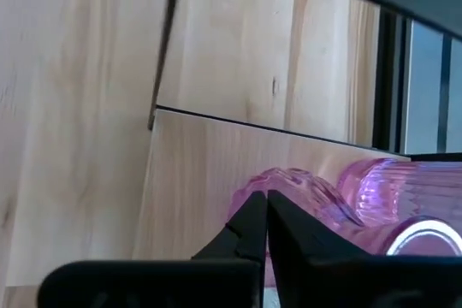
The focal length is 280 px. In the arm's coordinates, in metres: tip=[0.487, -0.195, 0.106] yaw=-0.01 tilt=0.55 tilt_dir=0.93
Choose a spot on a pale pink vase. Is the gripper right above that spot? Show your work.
Pale pink vase: at (425, 205)
Going straight down, the gripper lands at: (223, 191)
Error right in the picture ≈ 0.109 m
Error up in the picture ≈ -0.007 m
Picture right, in the arm's axes = (cos(yaw), sin(yaw)) = (cos(-0.01), sin(-0.01)) = (1.000, -0.010)
Picture up, in the arm's axes = (-sin(yaw), cos(yaw)) = (0.010, 1.000)
Move = error right * picture right + error up * picture up = 0.109 * (1.000, -0.010) + (-0.007) * (0.010, 1.000) = (0.109, -0.008) m
Goal = tip + move = (0.487, -0.195) + (0.109, -0.008) = (0.596, -0.203) m
Distance to move = sqrt(0.109^2 + (-0.008)^2) = 0.109 m
Lined up (within 0.02 m)? 0.109 >= 0.02, so no
